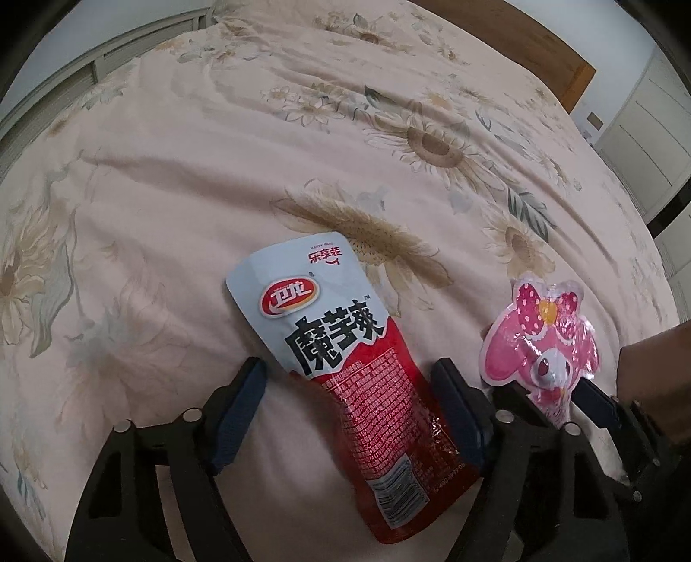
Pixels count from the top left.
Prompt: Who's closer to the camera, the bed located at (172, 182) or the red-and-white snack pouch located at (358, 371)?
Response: The red-and-white snack pouch, it seems.

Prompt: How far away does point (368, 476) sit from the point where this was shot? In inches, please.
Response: Roughly 3.2 inches.

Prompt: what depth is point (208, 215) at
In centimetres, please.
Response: About 11.6 centimetres.

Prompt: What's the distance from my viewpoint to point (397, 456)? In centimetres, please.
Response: Point (397, 456) sits about 8.4 centimetres away.

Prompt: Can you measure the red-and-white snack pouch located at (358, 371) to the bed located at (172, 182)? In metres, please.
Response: The distance is about 0.142 metres.

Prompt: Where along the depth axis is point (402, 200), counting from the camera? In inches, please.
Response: It's 5.8 inches away.

